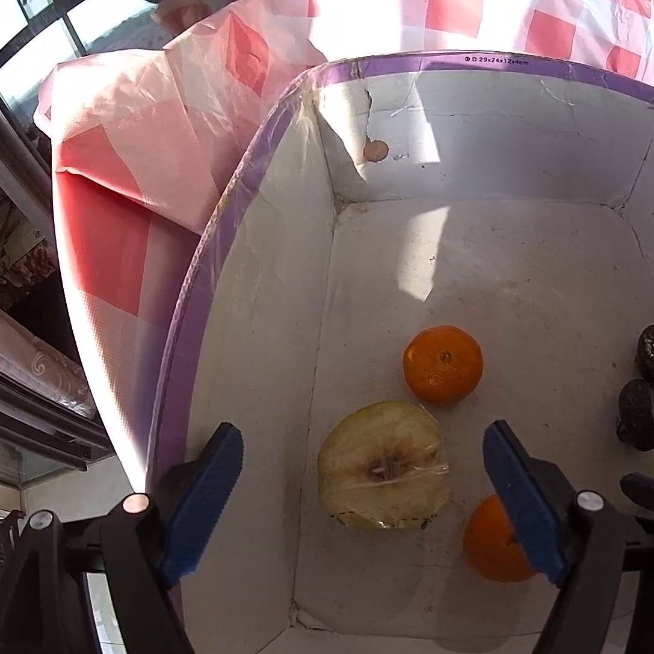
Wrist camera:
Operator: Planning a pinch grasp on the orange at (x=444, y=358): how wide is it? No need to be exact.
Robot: approximately 4 centimeters
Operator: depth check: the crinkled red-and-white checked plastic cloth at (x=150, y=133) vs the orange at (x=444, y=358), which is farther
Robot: the orange
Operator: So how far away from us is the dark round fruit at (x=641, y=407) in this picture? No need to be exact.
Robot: approximately 15 centimeters
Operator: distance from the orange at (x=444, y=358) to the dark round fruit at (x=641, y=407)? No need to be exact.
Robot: approximately 11 centimeters
